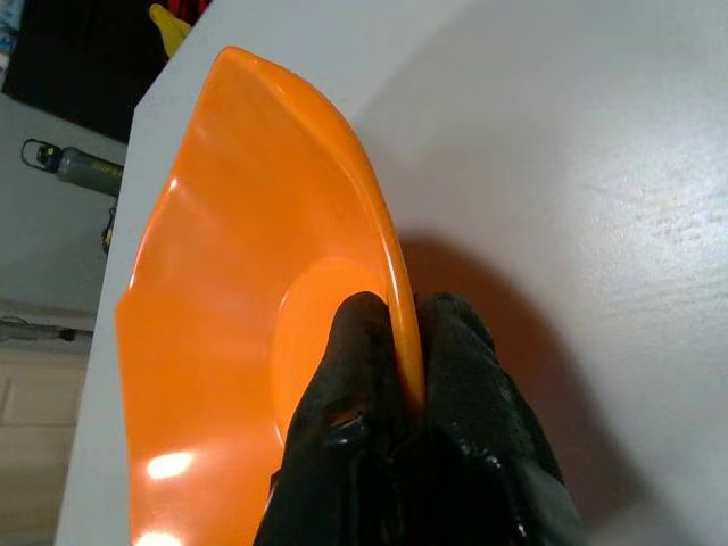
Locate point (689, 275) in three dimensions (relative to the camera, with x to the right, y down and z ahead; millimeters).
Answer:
(71, 2, 100)

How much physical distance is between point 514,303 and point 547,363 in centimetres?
1.9

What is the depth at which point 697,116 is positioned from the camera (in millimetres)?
105

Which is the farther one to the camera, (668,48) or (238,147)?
(238,147)

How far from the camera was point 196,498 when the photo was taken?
0.194 metres

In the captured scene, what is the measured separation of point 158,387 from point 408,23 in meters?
0.197

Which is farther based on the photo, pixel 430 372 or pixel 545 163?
pixel 545 163

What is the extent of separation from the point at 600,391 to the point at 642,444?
1.3cm

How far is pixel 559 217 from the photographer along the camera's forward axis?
4.94 inches

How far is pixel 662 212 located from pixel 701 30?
44 millimetres

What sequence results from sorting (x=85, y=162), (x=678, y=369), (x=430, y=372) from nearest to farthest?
(x=430, y=372)
(x=678, y=369)
(x=85, y=162)

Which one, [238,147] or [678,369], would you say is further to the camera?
[238,147]

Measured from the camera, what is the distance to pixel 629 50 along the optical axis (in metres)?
0.121

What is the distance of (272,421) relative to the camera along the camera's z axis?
0.653ft

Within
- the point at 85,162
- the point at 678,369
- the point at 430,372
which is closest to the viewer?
the point at 430,372

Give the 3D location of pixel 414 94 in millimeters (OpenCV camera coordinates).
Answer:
(20, -70, 185)

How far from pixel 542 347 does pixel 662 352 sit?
28 millimetres

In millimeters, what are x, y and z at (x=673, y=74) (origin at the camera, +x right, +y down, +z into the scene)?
(75, -47, 111)

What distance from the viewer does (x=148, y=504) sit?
19.5cm

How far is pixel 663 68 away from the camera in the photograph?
11.3 cm

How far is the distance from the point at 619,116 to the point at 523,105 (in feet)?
0.101

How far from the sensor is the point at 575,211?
0.123 metres

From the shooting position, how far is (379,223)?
0.244 feet
